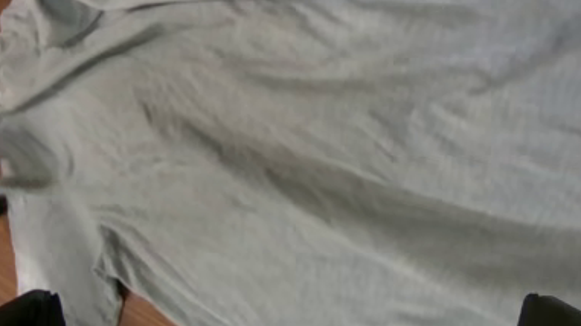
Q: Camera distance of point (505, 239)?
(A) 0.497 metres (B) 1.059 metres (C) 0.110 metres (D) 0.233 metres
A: (D)
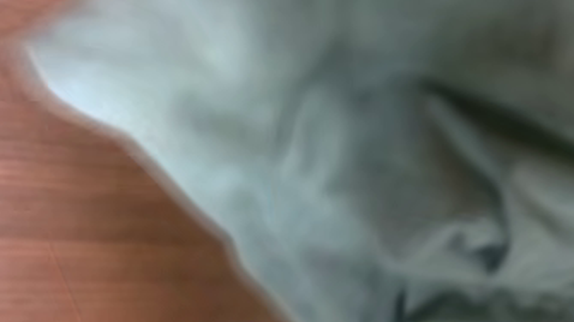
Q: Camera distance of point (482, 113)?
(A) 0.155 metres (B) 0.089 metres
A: (A)
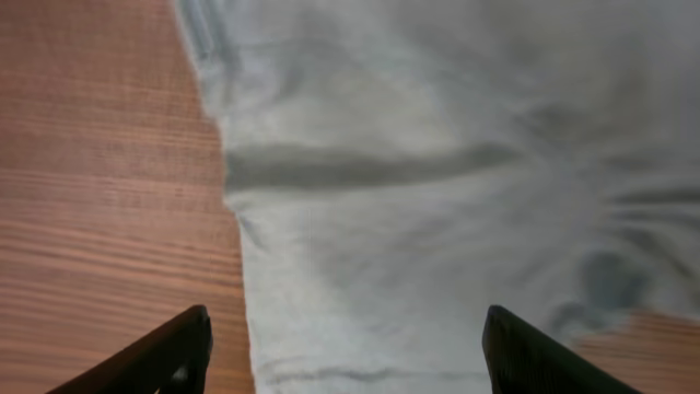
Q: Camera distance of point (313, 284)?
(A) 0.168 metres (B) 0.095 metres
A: (A)
